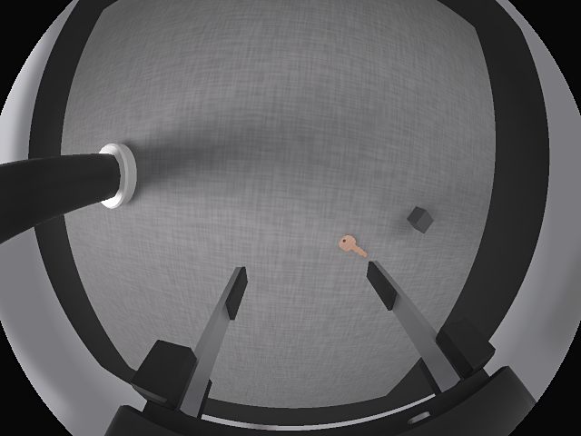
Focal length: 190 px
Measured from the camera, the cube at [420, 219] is 19.2 cm away.
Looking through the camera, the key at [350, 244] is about 21.7 cm away.
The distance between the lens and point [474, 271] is 127.7 cm.
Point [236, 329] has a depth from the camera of 25.4 cm.
